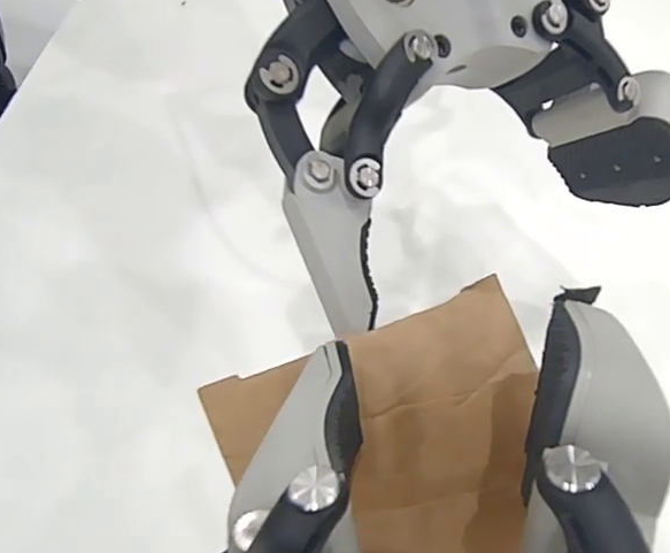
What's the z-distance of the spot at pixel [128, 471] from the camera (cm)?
Roughly 23.6 cm
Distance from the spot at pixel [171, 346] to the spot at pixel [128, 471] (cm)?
Roughly 5.5 cm
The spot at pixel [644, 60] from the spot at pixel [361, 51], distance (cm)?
Roughly 25.4 cm
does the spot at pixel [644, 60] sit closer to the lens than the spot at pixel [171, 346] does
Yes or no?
No
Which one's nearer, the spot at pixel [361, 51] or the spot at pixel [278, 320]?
The spot at pixel [361, 51]
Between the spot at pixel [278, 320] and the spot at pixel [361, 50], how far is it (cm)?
Roughly 13.9 cm
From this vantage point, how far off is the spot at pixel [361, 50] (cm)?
Roughly 15.2 cm
